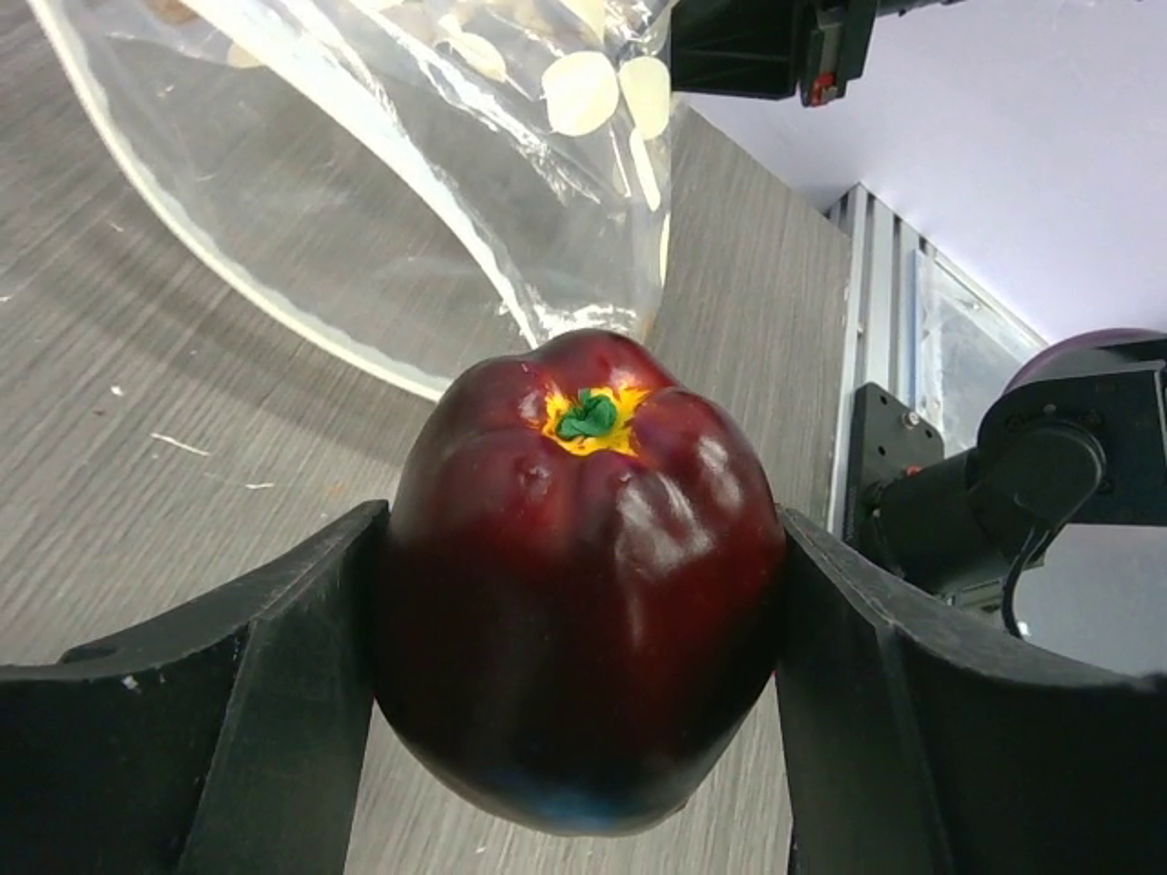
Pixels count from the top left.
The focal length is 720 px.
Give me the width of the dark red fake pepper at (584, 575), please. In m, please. In reality, the dark red fake pepper at (584, 575) is 0.066m wide.
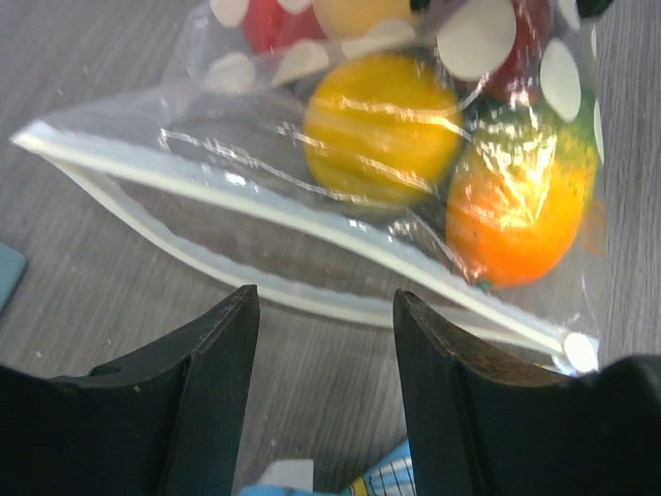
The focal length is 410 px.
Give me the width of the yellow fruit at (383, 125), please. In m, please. In reality, the yellow fruit at (383, 125) is 0.066m wide.
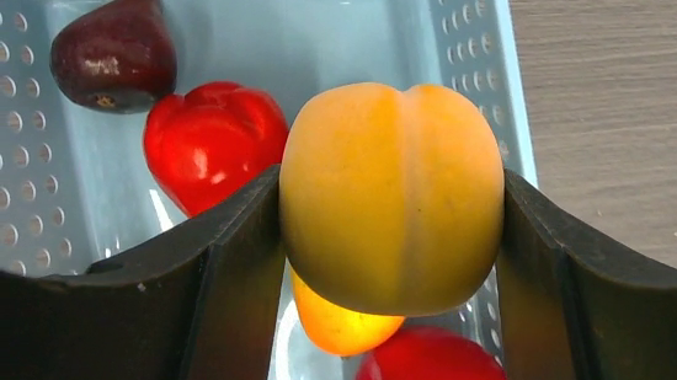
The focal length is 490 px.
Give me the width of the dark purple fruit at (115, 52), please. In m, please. In reality, the dark purple fruit at (115, 52) is 0.049m wide.
